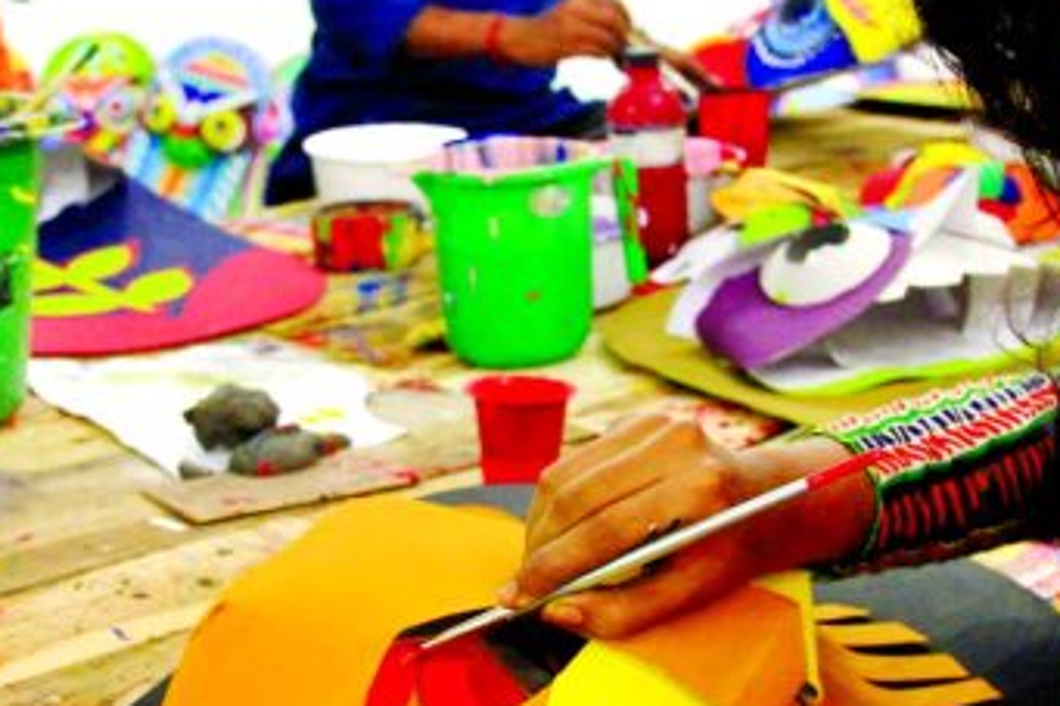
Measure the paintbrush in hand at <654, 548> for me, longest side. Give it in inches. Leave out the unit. 7.8
